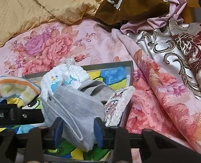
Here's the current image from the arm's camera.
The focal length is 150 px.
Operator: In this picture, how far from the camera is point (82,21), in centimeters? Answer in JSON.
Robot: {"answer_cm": 64.5}
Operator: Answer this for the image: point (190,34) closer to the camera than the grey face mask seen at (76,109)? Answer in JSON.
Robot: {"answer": false}
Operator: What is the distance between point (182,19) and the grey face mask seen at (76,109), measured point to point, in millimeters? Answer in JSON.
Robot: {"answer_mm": 444}
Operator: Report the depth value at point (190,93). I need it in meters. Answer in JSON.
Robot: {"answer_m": 0.192}
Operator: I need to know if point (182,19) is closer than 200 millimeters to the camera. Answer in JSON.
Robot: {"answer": false}
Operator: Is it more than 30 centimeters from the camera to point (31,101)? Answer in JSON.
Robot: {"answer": true}
